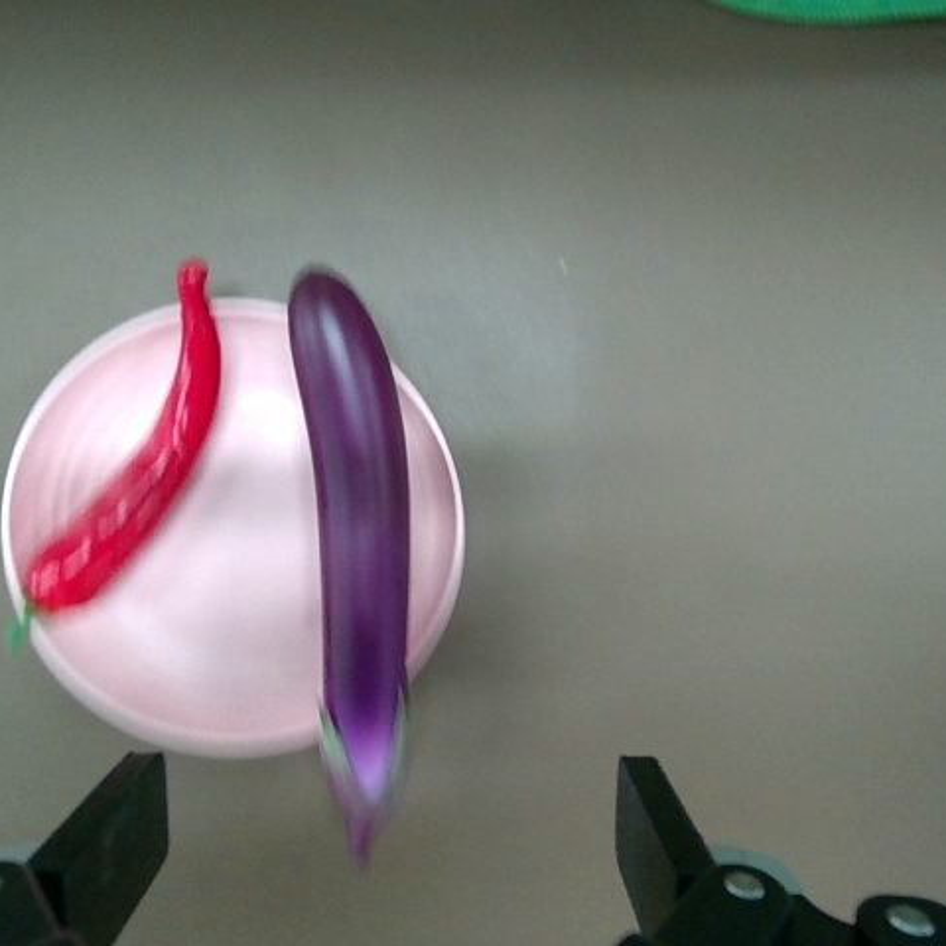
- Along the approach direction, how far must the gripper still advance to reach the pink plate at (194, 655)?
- about 185 mm
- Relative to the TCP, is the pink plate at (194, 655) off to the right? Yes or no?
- no
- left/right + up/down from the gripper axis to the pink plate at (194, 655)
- left 105 mm, down 34 mm
